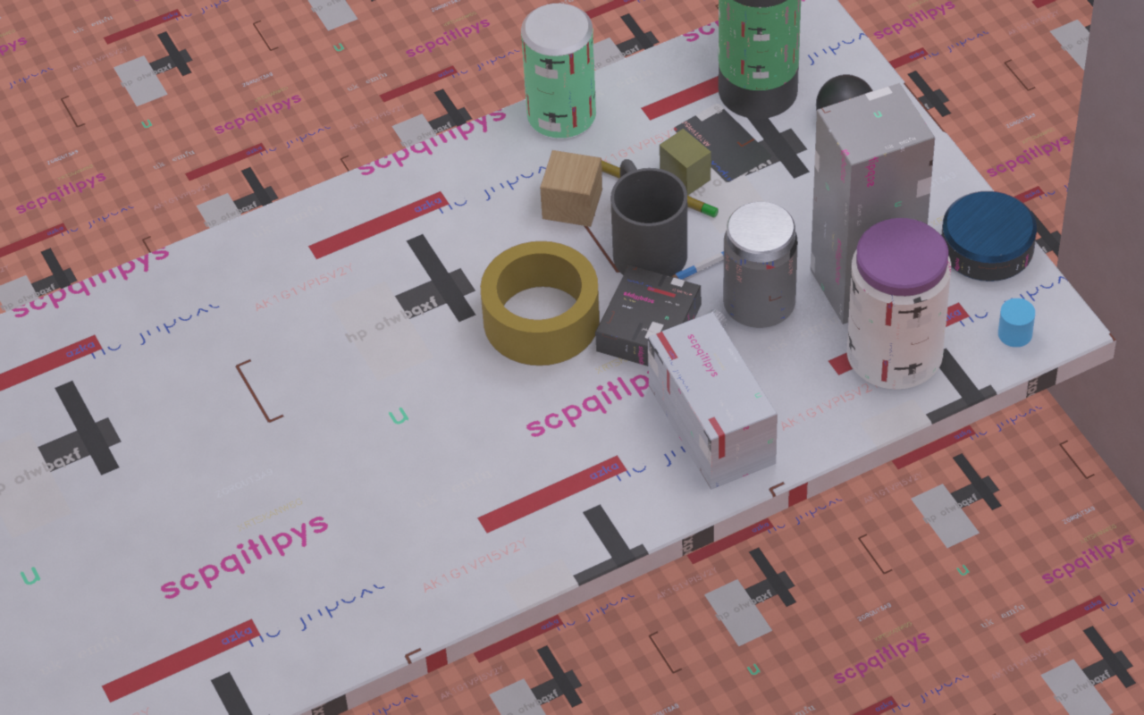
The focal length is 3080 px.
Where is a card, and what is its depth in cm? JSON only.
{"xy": [726, 142], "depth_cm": 289.2}
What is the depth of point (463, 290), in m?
2.794
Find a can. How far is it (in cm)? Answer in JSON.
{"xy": [559, 71], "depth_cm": 282.5}
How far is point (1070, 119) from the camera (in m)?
4.089
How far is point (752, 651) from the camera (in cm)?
359.6
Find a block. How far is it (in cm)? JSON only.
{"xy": [571, 188], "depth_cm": 280.4}
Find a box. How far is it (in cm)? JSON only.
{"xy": [644, 312], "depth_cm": 273.4}
